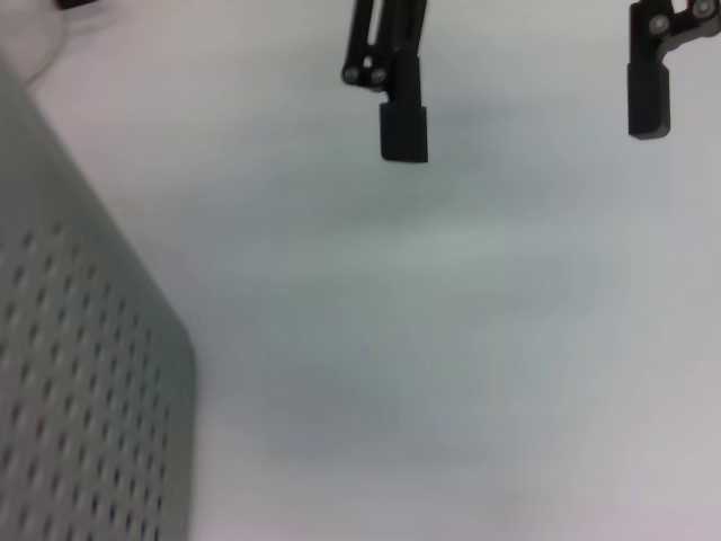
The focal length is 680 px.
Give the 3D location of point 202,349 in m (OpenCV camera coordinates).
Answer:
(-0.066, 0.033, 0.299)

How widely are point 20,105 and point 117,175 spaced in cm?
18.6

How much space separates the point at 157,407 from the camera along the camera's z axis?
238 millimetres

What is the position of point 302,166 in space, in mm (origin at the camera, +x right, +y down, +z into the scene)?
(-26, -54, 346)

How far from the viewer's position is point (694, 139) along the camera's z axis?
312 mm

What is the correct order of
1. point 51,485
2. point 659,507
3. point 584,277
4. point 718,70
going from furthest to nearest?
point 718,70, point 584,277, point 659,507, point 51,485

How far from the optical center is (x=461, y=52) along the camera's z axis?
0.370 meters

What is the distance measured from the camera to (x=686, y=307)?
0.884ft

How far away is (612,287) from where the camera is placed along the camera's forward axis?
0.279 meters

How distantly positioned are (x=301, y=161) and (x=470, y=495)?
18.2cm

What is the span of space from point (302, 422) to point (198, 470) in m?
0.044

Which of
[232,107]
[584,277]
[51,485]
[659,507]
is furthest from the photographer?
[232,107]

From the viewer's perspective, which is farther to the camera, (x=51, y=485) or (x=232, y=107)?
(x=232, y=107)

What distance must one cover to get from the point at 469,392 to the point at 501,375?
0.014 meters

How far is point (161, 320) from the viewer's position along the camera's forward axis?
256mm

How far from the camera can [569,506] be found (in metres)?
0.238

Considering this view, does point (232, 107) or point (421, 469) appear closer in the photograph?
point (421, 469)

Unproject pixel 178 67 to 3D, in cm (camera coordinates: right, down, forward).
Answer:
(-10.1, -12.1, 40.2)

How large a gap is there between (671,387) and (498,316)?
0.068 metres

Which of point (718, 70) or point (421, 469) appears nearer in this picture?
point (421, 469)

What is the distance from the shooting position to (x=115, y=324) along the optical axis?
217 mm

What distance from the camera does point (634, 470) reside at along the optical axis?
0.241 metres

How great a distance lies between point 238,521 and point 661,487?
0.492 feet
